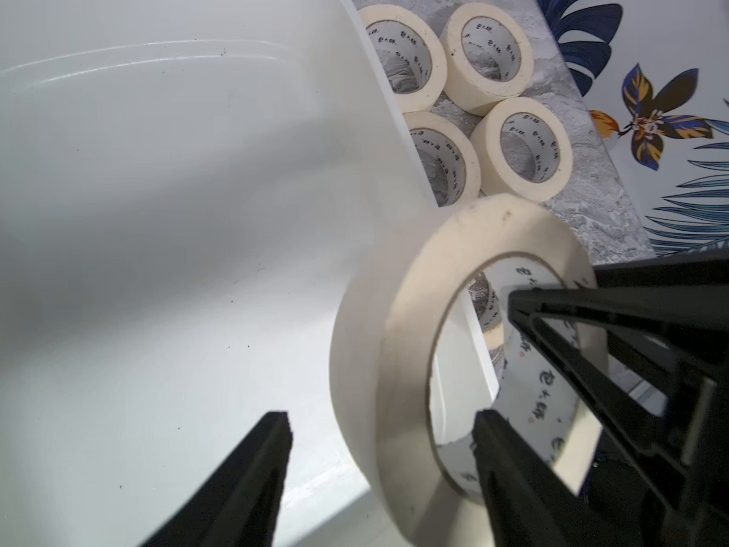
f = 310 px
- the spot at column 402, row 528 to the spot at column 241, row 479 depth separation: 0.020 metres
- the spot at column 716, row 120 to the spot at column 288, row 445 depth separation: 0.248 metres
- the spot at column 634, row 233 to the spot at column 199, row 33 depth separation: 0.110 metres
